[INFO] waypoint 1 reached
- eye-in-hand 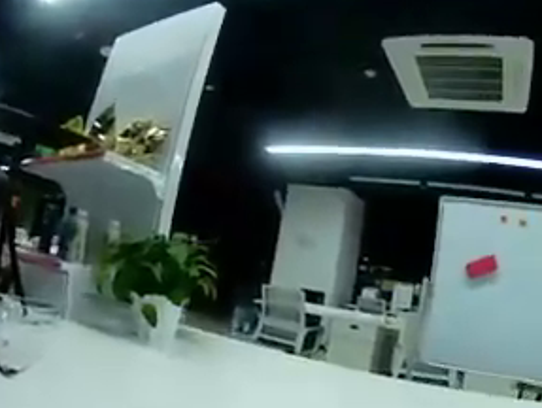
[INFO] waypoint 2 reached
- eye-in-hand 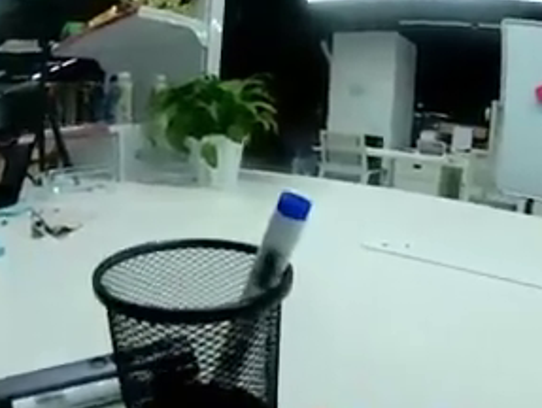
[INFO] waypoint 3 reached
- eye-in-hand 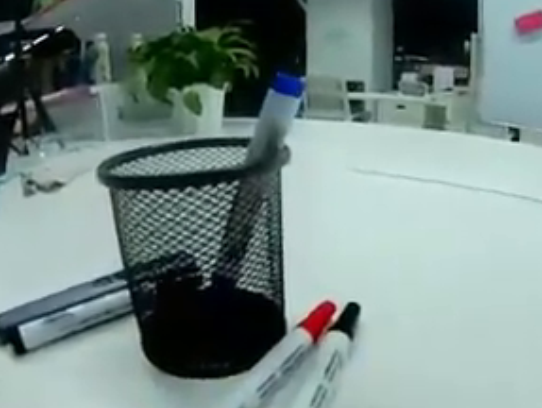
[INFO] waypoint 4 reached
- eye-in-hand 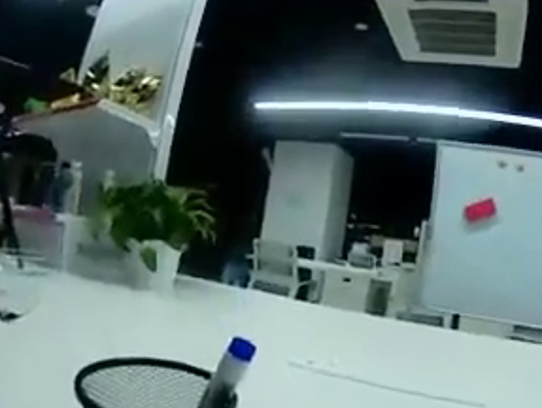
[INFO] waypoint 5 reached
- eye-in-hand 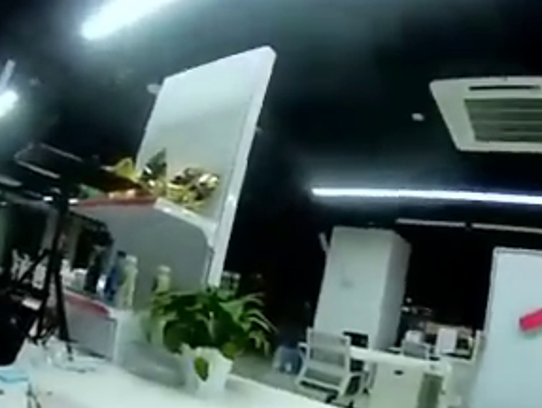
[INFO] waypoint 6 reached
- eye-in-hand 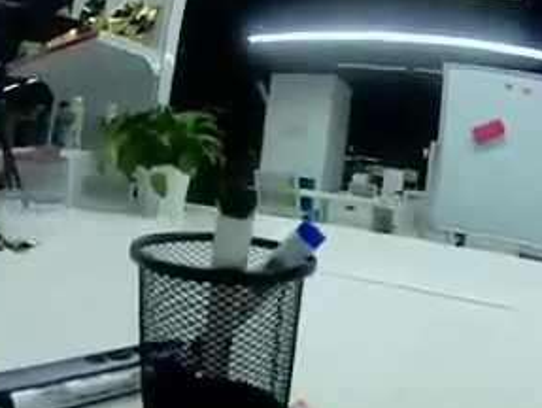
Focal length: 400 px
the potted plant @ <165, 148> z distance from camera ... 0.99 metres.
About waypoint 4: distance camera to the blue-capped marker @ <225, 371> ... 0.19 metres.
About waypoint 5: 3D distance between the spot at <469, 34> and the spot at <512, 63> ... 0.36 metres.
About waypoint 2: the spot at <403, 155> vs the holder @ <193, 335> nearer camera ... The holder @ <193, 335>.
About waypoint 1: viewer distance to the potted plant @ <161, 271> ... 1.04 metres.
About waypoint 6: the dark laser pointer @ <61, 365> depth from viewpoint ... 0.21 metres.
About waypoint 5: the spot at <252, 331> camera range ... 1.12 metres.
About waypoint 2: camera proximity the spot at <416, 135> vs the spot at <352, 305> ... The spot at <352, 305>.
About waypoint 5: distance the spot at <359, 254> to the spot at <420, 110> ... 3.42 metres.
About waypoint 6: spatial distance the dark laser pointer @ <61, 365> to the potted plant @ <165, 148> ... 0.84 metres.
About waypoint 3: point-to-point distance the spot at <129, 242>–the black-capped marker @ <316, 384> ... 0.10 metres.
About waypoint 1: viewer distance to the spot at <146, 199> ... 1.47 metres.
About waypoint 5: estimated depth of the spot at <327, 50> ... 2.56 metres.
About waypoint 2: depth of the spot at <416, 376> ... 0.24 metres.
